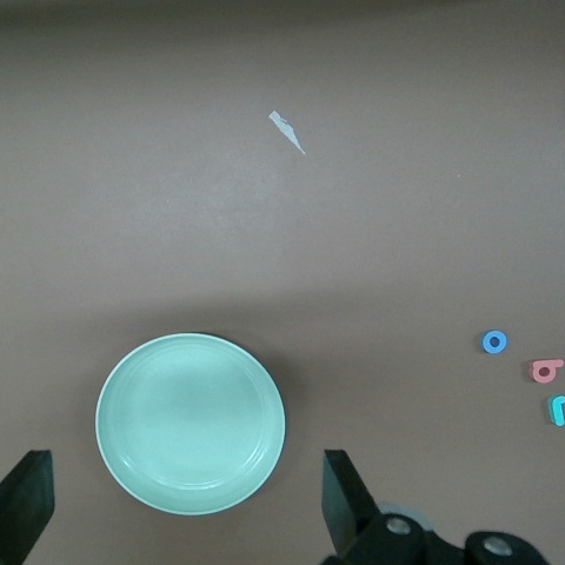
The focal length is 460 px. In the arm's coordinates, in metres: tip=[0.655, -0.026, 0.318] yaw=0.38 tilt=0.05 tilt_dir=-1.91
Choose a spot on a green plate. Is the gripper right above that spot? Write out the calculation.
Green plate: at (191, 424)
Spot straight below the gripper: (217, 308)
Offset right in the picture ~ -0.032 m
Offset up in the picture ~ -0.126 m
Picture right, in the arm's axes = (cos(yaw), sin(yaw)) = (cos(0.38), sin(0.38)) = (0.929, 0.371)
Picture up, in the arm's axes = (-sin(yaw), cos(yaw)) = (-0.371, 0.929)
Move = offset right * picture right + offset up * picture up = -0.032 * (0.929, 0.371) + (-0.126) * (-0.371, 0.929) = (0.017, -0.129) m
New position = tip + move = (0.655, -0.026) + (0.017, -0.129) = (0.672, -0.155) m
Length of the move = sqrt(0.017**2 + (-0.129)**2) = 0.130 m
Lined up (within 0.02 m)? 0.130 >= 0.02, so no
